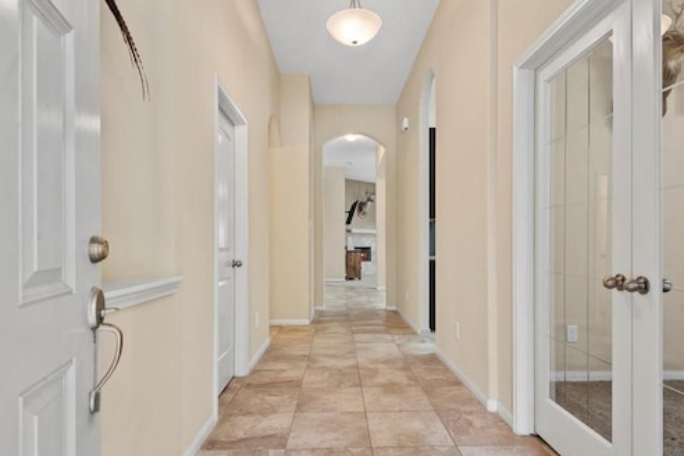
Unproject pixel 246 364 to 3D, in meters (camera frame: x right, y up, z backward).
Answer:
(-0.75, -1.08, -3.61)

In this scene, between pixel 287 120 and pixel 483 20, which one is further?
pixel 287 120

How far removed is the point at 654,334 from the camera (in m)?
1.52

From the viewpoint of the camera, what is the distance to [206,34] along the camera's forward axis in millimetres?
2463

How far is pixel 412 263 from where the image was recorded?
5464 millimetres

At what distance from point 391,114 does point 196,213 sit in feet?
16.1

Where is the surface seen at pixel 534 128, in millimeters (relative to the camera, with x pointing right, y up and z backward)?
(1017, 522, -2436)

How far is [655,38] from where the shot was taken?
61.0 inches

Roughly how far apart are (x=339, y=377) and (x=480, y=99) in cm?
223

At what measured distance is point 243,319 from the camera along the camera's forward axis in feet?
11.7

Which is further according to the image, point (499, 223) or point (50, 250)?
point (499, 223)

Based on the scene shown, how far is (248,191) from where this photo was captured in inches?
145

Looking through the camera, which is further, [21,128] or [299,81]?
[299,81]

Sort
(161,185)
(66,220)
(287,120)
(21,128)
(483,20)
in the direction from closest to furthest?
(21,128), (66,220), (161,185), (483,20), (287,120)

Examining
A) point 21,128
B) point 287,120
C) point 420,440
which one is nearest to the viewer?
point 21,128

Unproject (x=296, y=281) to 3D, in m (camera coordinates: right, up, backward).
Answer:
(-0.56, -0.67, -5.70)

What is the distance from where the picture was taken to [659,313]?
1.51 meters

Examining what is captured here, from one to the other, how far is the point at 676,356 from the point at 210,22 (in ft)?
8.51

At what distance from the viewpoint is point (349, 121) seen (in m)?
6.75

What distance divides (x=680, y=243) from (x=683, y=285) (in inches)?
5.2

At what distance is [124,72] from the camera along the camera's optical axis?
5.75ft

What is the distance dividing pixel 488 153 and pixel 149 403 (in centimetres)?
224

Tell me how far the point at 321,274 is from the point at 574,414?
17.0 ft
